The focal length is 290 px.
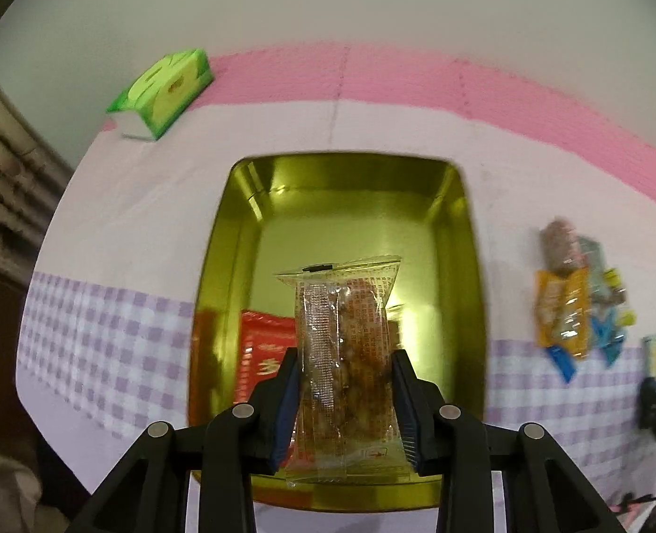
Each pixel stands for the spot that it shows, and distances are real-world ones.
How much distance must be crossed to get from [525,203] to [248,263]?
0.857ft

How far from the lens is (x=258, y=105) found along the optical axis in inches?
11.89

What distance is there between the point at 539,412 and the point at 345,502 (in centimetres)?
16.5

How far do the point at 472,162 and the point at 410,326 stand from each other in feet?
0.584

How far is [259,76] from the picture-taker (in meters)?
0.326

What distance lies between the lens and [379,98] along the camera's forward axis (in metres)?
0.289

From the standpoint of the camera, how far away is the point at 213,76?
0.334 metres

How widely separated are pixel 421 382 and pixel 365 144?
0.236m

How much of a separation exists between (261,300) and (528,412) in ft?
0.753

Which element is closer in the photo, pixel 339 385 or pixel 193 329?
pixel 339 385

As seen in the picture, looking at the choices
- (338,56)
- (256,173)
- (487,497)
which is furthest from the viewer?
(338,56)

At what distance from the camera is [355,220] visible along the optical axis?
23.3 centimetres

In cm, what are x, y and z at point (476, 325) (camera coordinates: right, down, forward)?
(9.2, 3.6, 16.1)

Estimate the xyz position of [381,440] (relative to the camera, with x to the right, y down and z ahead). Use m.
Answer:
(0.021, 0.071, 0.101)

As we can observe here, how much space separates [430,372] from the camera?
0.612 ft

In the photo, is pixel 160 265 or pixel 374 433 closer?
pixel 374 433

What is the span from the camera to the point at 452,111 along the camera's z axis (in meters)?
0.278

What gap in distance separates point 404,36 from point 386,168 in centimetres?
27.5

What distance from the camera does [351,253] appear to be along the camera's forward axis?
22.3 cm

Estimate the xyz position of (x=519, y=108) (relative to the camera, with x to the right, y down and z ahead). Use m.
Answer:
(0.250, -0.217, 0.280)

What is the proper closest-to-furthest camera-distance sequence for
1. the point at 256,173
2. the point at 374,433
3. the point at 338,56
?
the point at 374,433
the point at 256,173
the point at 338,56

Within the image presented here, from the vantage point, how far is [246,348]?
0.623 feet

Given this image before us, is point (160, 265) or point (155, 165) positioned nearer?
point (160, 265)
